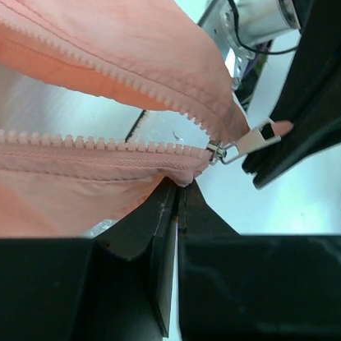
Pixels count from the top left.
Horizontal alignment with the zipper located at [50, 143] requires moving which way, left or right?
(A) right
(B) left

B

